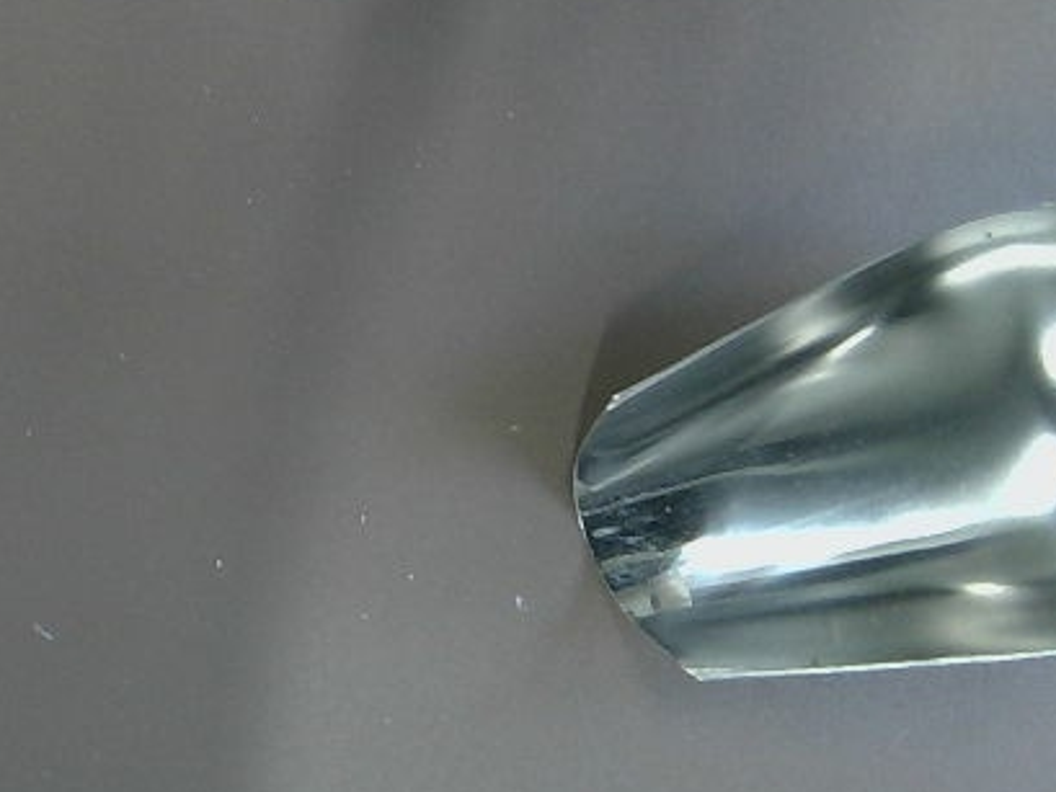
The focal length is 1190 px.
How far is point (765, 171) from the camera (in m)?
0.29
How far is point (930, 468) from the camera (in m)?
0.27
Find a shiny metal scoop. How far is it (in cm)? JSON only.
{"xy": [935, 463], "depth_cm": 27.2}
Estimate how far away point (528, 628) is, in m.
0.30
